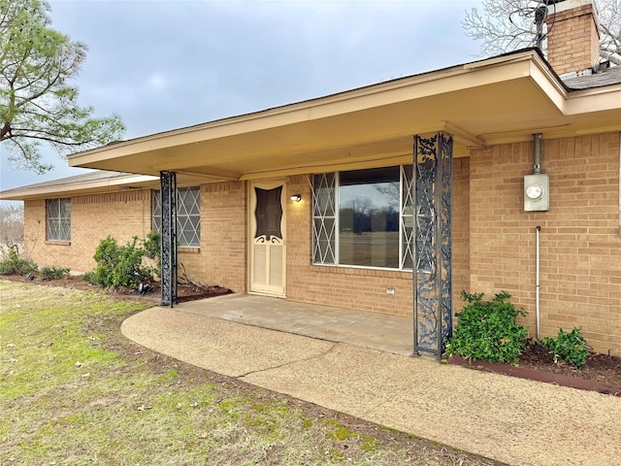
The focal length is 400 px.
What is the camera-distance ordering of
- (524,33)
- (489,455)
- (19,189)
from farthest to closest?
(19,189) > (524,33) > (489,455)

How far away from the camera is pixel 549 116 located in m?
3.85

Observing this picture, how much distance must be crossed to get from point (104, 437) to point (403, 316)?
4.53 meters

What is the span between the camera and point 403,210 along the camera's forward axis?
20.4ft

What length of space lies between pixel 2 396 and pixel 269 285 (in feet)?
16.6

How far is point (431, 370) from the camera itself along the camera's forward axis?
3.99 m

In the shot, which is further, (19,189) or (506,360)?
(19,189)

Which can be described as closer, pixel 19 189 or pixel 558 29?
pixel 558 29

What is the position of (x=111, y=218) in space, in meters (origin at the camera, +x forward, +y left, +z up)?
(11.31, 5.59, 0.39)

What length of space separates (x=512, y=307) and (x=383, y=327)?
1.75 meters

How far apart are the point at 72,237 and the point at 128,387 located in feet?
35.3

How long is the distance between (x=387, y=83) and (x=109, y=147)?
15.3 feet

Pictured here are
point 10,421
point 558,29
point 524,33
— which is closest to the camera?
point 10,421

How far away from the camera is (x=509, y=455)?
2.48m

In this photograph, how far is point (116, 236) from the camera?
1112 centimetres

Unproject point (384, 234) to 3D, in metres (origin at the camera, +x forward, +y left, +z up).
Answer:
(6.49, -1.19, -0.02)

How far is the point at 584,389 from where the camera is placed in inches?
137

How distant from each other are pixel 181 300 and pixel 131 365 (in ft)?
11.4

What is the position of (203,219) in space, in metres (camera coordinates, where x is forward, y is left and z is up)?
(9.12, 2.42, 0.30)

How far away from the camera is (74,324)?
19.3ft

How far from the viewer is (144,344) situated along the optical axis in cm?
495

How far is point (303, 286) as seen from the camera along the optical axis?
24.6 feet

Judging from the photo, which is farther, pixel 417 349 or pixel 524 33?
pixel 524 33
